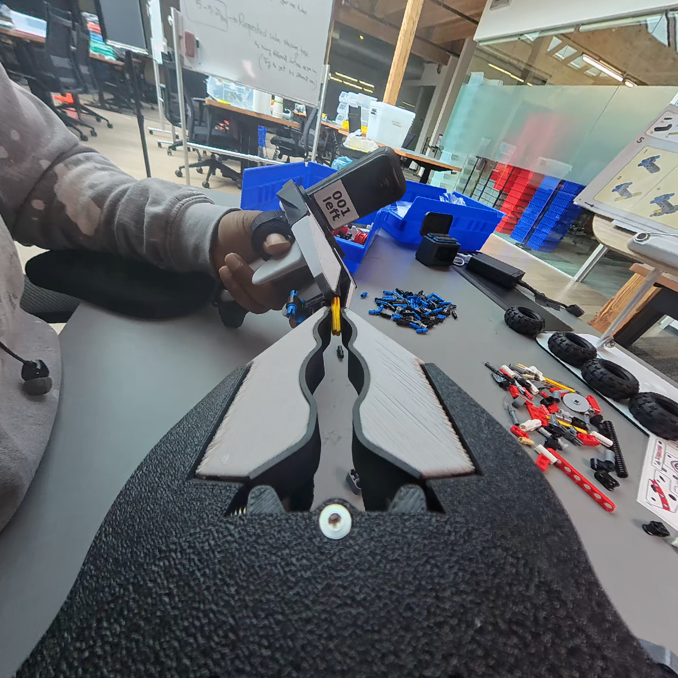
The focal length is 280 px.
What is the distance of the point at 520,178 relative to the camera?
14.782ft

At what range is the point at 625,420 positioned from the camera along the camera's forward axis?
1.062 feet

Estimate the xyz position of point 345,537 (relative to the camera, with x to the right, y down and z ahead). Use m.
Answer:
(0.001, 0.036, 0.051)

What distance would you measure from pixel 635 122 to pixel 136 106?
4.77 m

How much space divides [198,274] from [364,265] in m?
0.28

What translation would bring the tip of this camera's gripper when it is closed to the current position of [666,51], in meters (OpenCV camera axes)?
(3.458, -3.026, 2.854)

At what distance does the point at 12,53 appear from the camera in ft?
9.51

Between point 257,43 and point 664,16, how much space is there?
4.22 m

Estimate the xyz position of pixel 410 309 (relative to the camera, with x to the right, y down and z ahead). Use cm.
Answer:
(10.1, -4.2, 40.1)

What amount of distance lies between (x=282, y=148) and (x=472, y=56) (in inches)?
163.57

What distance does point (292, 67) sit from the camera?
1928mm

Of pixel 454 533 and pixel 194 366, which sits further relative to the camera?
pixel 194 366

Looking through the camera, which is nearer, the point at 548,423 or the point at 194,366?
the point at 194,366

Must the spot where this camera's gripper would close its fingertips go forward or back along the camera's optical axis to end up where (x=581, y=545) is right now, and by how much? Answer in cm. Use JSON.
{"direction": "back", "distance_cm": 10.0}

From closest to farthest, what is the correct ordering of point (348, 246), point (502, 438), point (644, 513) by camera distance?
point (502, 438)
point (644, 513)
point (348, 246)

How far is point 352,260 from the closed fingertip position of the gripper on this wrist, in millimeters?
309

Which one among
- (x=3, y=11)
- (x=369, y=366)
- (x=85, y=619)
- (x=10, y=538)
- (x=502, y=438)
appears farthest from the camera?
(x=3, y=11)

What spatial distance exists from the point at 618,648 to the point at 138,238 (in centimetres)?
37.0

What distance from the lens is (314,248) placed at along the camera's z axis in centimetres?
16.8

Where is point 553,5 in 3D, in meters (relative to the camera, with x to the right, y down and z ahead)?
(2.662, -4.150, 3.536)

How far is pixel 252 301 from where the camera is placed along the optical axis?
253mm

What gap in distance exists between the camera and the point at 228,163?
356.6 centimetres

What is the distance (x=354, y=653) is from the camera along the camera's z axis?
38 mm

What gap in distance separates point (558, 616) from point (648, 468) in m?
0.35

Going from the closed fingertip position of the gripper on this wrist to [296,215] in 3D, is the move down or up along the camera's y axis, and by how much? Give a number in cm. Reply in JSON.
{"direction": "up", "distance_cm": 6.7}

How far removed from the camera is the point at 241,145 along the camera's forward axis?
275.2 cm

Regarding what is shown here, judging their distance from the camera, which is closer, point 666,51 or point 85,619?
point 85,619
